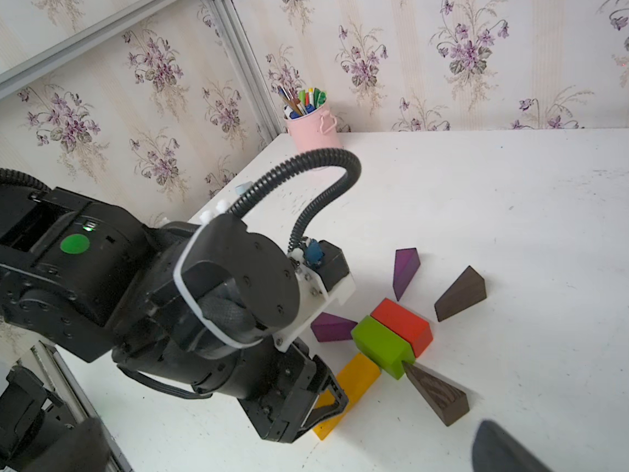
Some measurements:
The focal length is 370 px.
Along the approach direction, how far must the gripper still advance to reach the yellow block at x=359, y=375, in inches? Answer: It's 8.9 in.
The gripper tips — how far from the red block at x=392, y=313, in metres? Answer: Distance is 0.344 m.
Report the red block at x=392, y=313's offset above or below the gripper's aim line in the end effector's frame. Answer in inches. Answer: In gripper coordinates, the vertical correction needed to align with the red block at x=392, y=313 is 6.9 in down.
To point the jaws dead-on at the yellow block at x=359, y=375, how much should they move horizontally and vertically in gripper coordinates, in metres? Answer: It's 0.082 m right and 0.218 m down.
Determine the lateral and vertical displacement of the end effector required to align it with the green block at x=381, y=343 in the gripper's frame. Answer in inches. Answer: Move the gripper 4.1 in right and 7.4 in down.
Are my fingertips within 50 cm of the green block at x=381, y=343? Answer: Yes
